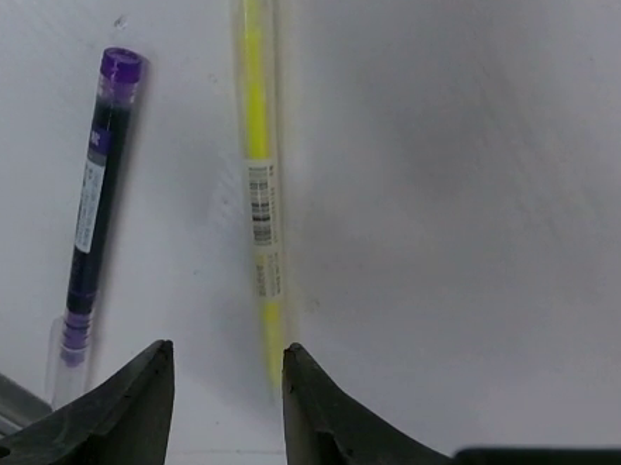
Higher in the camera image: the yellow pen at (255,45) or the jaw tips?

In the camera image, the yellow pen at (255,45) appears higher than the jaw tips.

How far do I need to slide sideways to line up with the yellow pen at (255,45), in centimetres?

Maybe 0.7 cm to the right.

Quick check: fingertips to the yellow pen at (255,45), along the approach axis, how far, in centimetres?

It's 4.5 cm.

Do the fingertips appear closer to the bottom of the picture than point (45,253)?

Yes.

